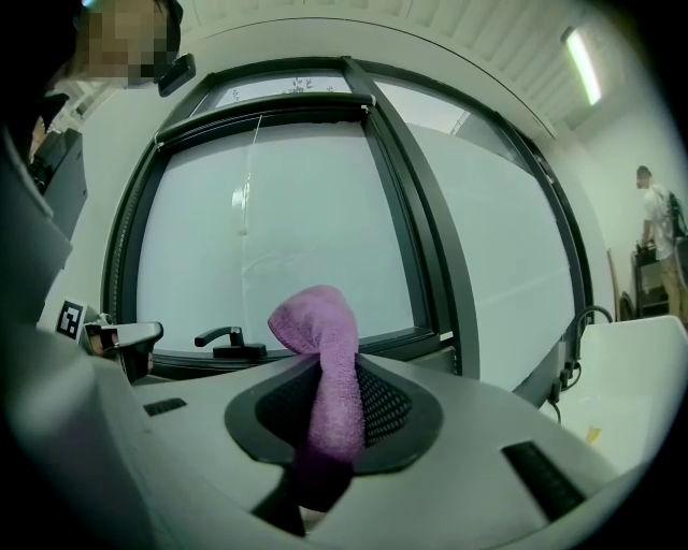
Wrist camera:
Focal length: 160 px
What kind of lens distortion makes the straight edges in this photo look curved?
Fisheye distortion
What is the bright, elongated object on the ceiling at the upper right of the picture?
A light fixture
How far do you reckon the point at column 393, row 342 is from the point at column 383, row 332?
5.2 cm
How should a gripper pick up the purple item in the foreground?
Pinch a fold of the soft fabric and lift it gently so that it doesn't snag.
